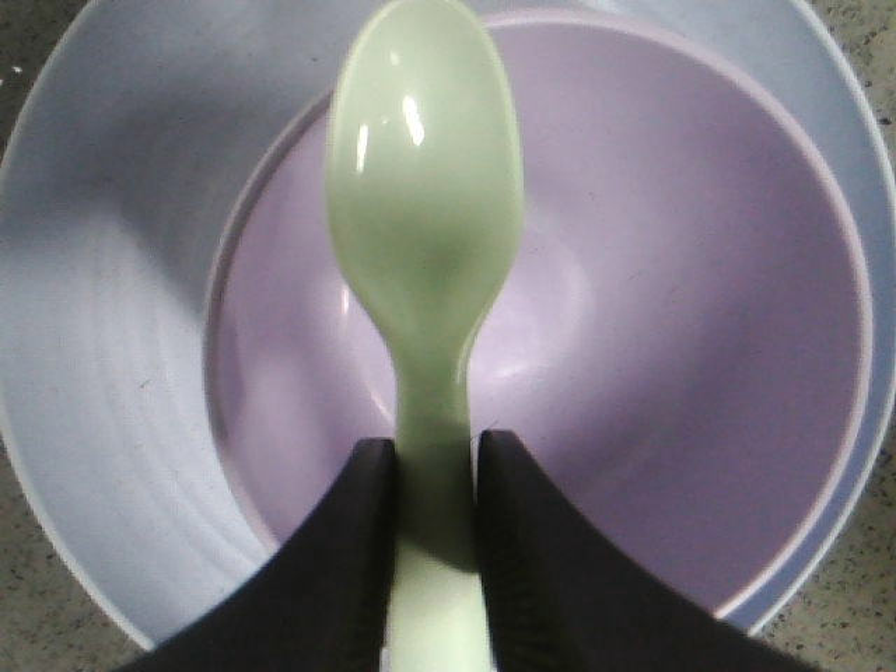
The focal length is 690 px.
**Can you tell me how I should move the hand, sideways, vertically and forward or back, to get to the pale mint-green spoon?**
left: 2 millimeters, up: 53 millimeters, forward: 8 millimeters

